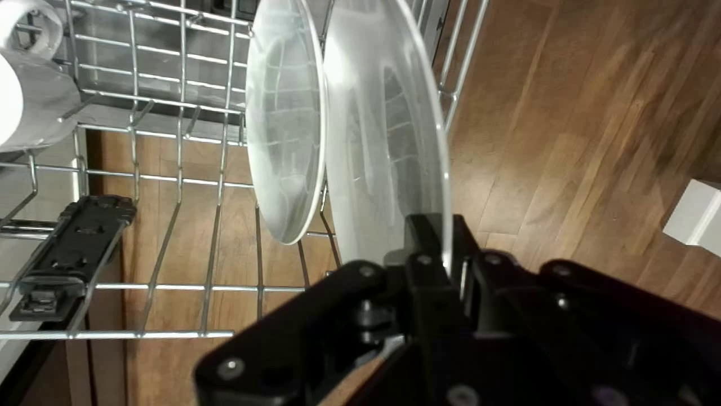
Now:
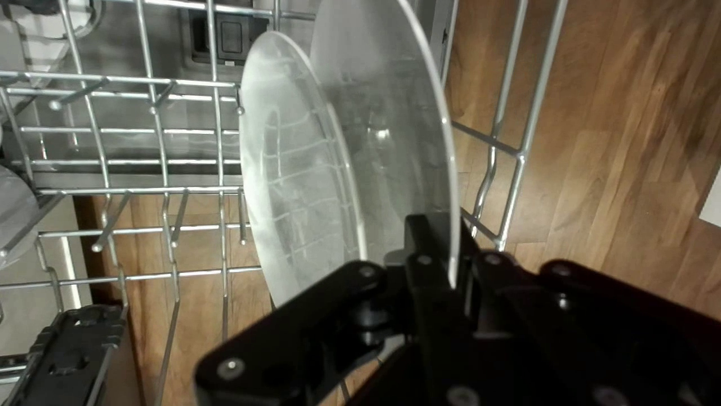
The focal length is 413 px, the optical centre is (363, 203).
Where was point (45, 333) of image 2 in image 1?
[72, 206]
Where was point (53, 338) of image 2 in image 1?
[78, 211]
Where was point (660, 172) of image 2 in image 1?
[630, 183]
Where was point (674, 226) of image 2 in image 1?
[638, 236]
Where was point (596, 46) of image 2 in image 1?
[583, 56]
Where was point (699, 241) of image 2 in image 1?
[661, 254]
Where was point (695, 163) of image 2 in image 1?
[664, 179]
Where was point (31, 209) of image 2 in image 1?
[75, 100]
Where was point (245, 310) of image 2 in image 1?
[229, 261]
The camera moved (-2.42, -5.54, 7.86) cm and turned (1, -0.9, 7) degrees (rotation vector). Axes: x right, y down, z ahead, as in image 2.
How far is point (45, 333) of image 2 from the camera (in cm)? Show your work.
Match in image 1: (72, 206)
Lens distortion: small
Without the rotation = (72, 206) rotated by (-1, 0.9, -7) degrees = (84, 248)
Disparity in y = 248 - 333 = -85 px
Pixels from centre = 248 - 203 = 45 px
Depth = (focal length * move down - pixels from centre * move ahead) / disparity = (413 * (-5.54) - 45 * 7.86) / (-85) = (-2288.02 - 353.7) / (-85) = -2641.72 / (-85) = 31.1 cm
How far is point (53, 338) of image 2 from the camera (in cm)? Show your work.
Match in image 1: (78, 211)
Lens distortion: small
Without the rotation = (78, 211) rotated by (-1, 0.9, -7) degrees = (91, 252)
Disparity in y = 252 - 338 = -86 px
Pixels from centre = 252 - 203 = 49 px
Depth = (focal length * move down - pixels from centre * move ahead) / disparity = (413 * (-5.54) - 49 * 7.86) / (-86) = (-2288.02 - 385.14) / (-86) = -2673.16 / (-86) = 31.1 cm
